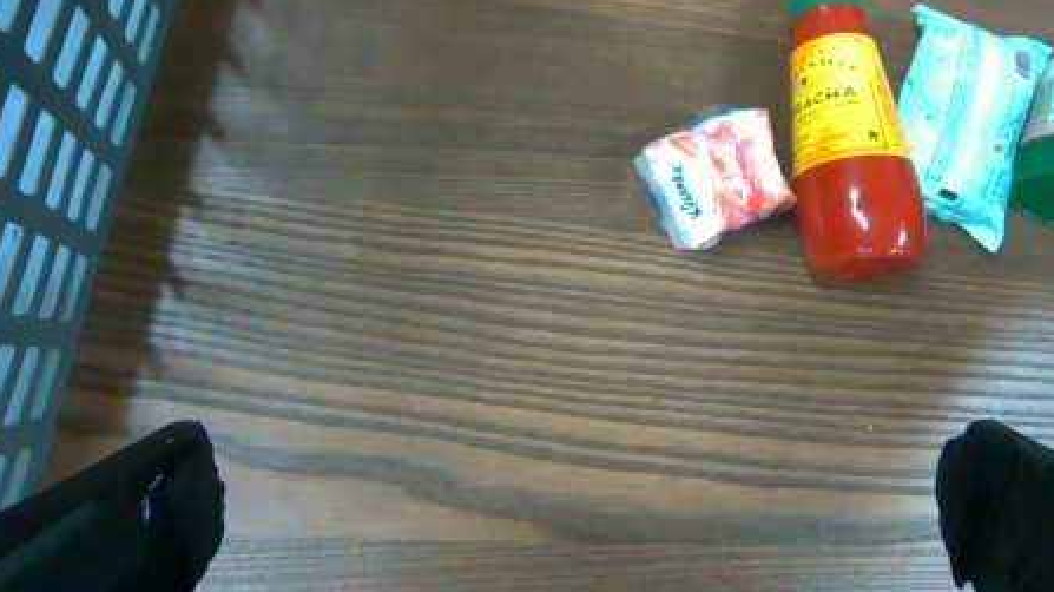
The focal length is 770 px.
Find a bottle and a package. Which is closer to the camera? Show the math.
Bottle: pixel (854, 168), depth ≈ 36.9 cm
Package: pixel (975, 69), depth ≈ 42.7 cm
Depths: 36.9 < 42.7
Closer to the camera: bottle
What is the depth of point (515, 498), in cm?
35.6
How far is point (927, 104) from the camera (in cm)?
42.4
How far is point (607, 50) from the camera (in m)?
0.42
